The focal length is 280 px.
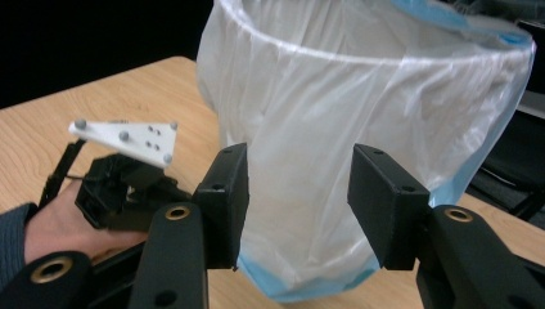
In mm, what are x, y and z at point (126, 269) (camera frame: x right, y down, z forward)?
(-34, 27, 65)

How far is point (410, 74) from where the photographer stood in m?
0.136

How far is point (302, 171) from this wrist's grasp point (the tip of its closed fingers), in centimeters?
5.7

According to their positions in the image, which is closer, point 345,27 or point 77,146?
point 77,146

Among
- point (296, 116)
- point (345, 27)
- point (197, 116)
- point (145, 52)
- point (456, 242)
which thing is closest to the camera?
point (456, 242)

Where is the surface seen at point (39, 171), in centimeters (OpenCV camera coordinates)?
(-31.2, 2.4, 37.1)

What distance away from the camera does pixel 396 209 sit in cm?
7.4

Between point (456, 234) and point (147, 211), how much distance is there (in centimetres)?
24.0

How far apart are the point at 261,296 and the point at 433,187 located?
190 millimetres

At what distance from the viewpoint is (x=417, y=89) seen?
0.471ft

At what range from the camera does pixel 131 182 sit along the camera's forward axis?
9.10 inches

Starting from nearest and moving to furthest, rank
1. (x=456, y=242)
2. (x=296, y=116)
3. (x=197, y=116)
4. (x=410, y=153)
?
(x=456, y=242), (x=296, y=116), (x=410, y=153), (x=197, y=116)

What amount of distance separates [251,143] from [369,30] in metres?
0.198

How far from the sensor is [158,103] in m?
0.523

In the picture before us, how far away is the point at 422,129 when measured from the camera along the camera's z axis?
167 mm

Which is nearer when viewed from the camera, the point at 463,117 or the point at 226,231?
the point at 226,231

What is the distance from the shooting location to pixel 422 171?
0.190 metres

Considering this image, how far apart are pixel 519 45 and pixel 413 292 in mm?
247

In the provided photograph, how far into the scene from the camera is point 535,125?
918 millimetres

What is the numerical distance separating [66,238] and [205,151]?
22.2 cm

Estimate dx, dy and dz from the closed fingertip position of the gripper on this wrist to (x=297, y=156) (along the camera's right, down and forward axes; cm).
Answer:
(0.6, -0.5, 5.2)

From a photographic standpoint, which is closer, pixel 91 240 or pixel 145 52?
pixel 91 240

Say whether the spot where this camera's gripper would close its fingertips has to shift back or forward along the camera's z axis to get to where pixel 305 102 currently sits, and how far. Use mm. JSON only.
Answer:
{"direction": "forward", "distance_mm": 35}

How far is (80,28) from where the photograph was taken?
1.055 m

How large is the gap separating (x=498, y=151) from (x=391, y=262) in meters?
0.945

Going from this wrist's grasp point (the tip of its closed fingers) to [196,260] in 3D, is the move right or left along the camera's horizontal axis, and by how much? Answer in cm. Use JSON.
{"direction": "left", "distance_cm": 2.4}

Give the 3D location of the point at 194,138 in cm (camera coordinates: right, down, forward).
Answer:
(-12.6, -2.6, 45.6)
